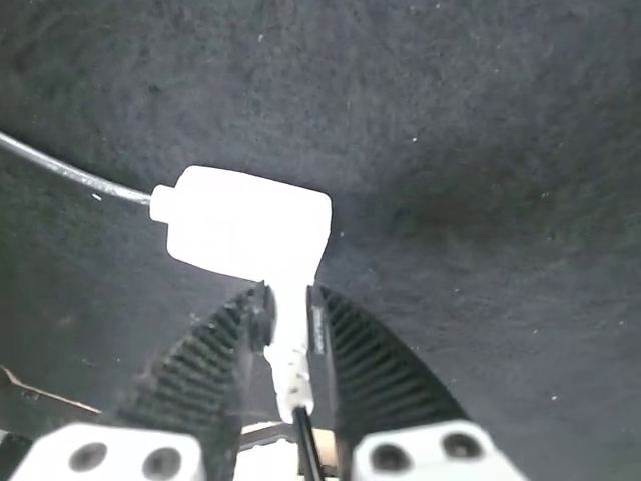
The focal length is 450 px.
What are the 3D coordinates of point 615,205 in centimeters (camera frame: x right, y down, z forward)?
(9.6, -0.9, 14.6)

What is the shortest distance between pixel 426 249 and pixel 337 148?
0.162ft

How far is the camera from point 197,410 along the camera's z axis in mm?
85

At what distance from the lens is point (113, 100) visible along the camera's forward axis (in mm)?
135

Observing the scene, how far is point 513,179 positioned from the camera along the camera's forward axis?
0.142m

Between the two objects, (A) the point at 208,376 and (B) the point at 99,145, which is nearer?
(A) the point at 208,376

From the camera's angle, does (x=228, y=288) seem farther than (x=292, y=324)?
Yes

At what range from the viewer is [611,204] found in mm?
145

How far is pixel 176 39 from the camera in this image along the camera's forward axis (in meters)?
0.123

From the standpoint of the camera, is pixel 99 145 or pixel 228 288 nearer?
pixel 99 145

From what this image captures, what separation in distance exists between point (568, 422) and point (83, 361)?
22.7 cm

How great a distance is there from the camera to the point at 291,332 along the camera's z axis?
128 millimetres

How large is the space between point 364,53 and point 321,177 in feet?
0.131

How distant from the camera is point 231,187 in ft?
0.467

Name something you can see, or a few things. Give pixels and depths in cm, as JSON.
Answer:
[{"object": "white socket", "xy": [245, 225], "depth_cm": 14.0}, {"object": "white plug", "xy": [291, 346], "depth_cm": 12.6}]

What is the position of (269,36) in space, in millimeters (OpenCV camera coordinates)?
(-12, -52, 121)

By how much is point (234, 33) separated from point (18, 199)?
9.8 centimetres

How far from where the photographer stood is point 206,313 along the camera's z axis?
0.606 feet
